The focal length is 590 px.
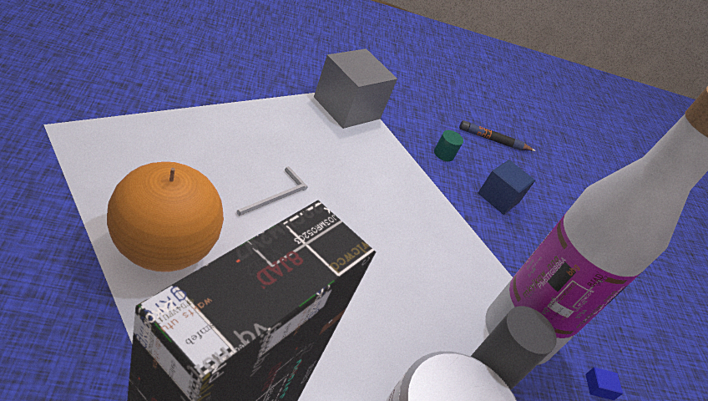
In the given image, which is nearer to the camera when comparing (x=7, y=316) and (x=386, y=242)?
(x=7, y=316)

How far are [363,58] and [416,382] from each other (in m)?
0.335

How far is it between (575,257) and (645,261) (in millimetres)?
40

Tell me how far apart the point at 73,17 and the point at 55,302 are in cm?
32.8

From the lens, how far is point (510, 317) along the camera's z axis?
38.5 centimetres

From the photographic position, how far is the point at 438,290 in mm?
472

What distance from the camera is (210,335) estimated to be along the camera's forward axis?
205 mm

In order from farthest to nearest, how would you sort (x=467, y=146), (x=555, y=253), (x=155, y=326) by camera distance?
(x=467, y=146) → (x=555, y=253) → (x=155, y=326)

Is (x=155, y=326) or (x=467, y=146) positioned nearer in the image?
(x=155, y=326)

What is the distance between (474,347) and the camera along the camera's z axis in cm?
44.3

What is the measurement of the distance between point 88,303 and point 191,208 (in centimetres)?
9.0

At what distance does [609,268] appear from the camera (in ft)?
1.204

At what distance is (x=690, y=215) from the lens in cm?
66.8

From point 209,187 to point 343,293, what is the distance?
0.164 m

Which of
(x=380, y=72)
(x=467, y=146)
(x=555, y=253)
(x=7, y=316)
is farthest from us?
(x=467, y=146)

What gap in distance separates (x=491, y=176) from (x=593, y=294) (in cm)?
19.3

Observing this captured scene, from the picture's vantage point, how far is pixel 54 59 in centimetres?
52.1

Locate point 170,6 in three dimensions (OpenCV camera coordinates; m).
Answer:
(-0.199, -0.210, 0.637)

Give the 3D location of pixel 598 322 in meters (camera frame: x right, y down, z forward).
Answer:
(0.209, 0.105, 0.503)

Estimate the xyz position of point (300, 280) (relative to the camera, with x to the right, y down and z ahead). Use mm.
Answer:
(-21, 32, 233)

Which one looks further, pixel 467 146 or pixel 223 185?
pixel 467 146

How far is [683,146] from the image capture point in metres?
0.324

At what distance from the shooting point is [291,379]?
0.301 meters
